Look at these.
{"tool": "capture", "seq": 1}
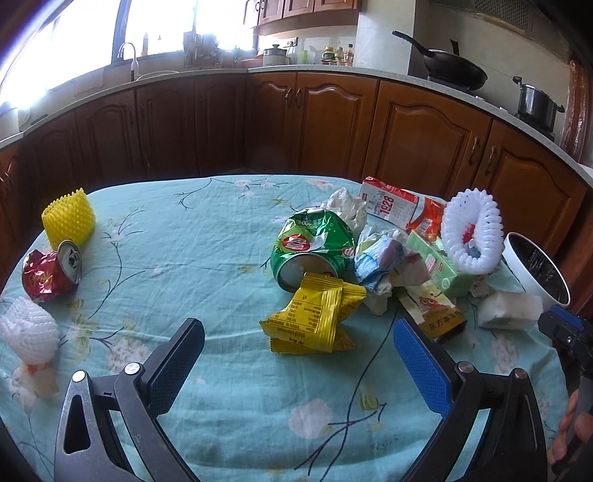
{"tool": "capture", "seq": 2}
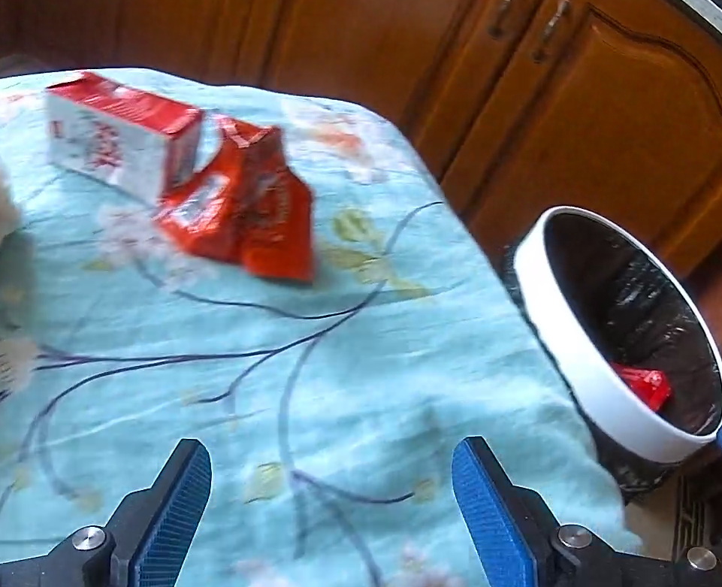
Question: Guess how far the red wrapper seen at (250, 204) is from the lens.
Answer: about 20.3 centimeters

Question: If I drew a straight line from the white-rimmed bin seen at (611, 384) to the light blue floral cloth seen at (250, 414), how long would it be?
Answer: about 18.0 centimeters

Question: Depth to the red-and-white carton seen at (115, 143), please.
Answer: about 19.6 centimeters

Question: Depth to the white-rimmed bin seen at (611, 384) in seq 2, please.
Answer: about 21.4 centimeters

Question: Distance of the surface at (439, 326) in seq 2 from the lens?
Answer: about 22.5 centimeters

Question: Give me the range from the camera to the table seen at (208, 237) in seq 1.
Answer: about 25.5 centimeters

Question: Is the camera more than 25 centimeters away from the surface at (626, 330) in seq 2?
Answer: yep

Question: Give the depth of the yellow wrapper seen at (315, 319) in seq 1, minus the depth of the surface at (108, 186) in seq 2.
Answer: -7.4 centimeters

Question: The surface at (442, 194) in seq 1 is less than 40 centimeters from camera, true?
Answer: nope

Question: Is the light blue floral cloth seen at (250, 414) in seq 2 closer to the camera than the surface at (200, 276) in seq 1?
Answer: yep

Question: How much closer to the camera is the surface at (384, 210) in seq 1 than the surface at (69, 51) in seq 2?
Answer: 64.7 centimeters

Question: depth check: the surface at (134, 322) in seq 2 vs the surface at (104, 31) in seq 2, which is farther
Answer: the surface at (104, 31) in seq 2

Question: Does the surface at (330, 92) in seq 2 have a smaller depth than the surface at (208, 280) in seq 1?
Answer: nope

